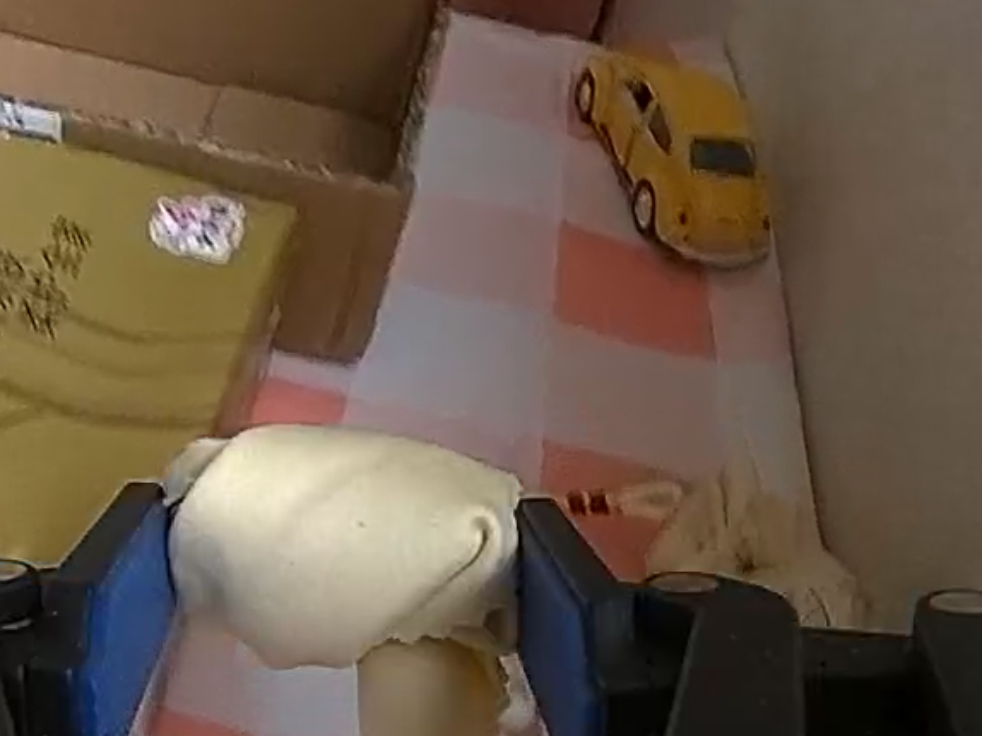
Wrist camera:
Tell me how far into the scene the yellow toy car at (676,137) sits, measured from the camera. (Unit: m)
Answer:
about 0.434 m
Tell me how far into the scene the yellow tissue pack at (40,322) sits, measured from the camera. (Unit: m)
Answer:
about 0.262 m
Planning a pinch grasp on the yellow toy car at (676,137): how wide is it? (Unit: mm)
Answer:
about 52 mm
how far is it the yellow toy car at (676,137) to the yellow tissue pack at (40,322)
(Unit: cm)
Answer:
about 25.4 cm
